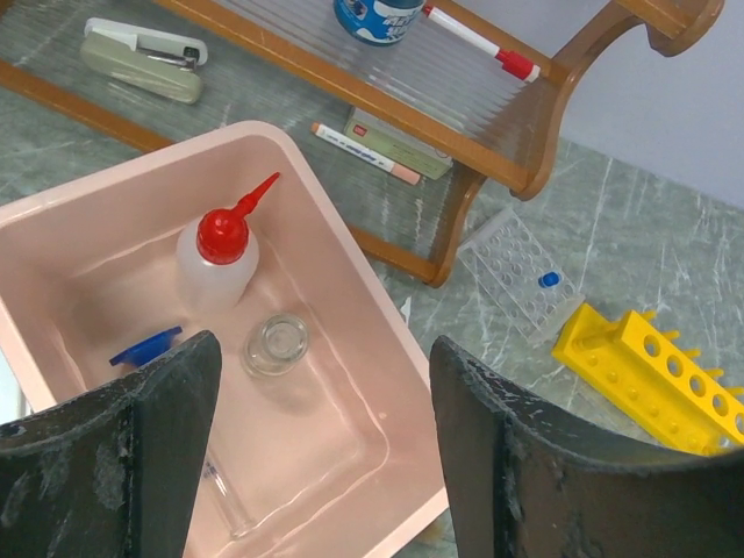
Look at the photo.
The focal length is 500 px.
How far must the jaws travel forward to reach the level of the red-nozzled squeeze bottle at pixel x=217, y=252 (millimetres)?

around 141 millimetres

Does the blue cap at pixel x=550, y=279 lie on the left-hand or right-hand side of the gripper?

right

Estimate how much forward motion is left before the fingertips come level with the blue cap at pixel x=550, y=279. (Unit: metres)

around 0.226 metres

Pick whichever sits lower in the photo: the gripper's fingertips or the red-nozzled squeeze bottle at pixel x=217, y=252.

the gripper's fingertips

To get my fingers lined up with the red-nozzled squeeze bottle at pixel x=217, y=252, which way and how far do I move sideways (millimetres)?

left: 79 millimetres

